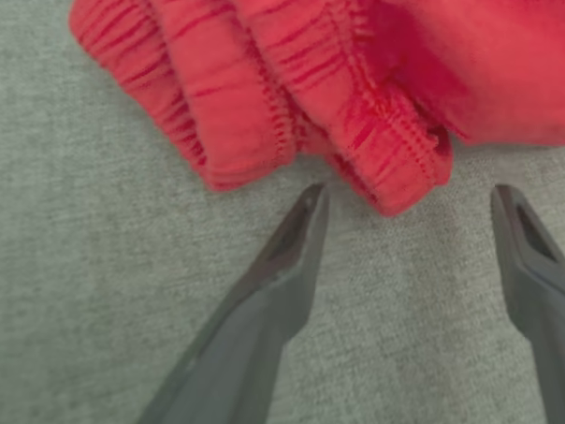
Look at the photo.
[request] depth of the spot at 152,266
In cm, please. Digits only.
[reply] 10.5
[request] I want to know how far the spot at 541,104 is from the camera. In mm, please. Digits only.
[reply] 90
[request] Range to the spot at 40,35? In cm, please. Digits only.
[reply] 12.0
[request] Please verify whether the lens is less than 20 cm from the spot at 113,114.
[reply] yes
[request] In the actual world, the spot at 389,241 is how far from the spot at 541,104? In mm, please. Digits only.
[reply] 48
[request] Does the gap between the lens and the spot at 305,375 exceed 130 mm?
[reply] no
